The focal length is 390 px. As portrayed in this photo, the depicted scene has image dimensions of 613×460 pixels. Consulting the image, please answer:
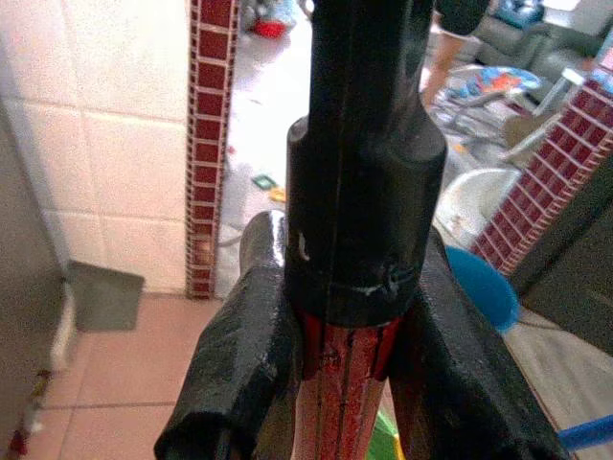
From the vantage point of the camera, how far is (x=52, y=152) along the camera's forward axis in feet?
2.39

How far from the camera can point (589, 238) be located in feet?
3.46

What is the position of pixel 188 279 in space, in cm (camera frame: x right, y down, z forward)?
(-30.3, 12.1, 99.3)

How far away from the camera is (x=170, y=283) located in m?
1.02

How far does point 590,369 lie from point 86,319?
1412 millimetres

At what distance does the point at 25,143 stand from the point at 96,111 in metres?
0.15

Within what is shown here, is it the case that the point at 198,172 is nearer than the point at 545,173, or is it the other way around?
the point at 198,172

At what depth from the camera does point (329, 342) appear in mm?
67

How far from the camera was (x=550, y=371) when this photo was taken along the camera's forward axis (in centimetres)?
110.4

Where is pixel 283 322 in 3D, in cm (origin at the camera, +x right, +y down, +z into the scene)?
(-0.4, 1.4, 6.2)

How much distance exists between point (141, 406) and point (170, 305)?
9.87 inches

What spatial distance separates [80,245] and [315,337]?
0.98 meters

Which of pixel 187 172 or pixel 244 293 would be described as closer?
pixel 244 293

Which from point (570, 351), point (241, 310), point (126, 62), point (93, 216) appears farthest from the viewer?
point (570, 351)

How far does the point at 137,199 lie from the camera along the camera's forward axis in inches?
32.65

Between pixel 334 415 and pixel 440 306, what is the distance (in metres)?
0.04

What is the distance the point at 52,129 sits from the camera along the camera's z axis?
2.282 ft

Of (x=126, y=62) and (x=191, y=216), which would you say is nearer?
(x=126, y=62)

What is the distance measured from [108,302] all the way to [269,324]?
3.340 ft

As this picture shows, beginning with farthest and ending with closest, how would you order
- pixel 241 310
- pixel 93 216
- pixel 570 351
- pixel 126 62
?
pixel 570 351 → pixel 93 216 → pixel 126 62 → pixel 241 310

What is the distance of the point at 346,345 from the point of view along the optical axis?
0.220ft

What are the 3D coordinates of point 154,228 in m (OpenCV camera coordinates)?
(-0.348, -0.009, 0.889)

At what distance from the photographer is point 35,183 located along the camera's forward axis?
0.77 meters
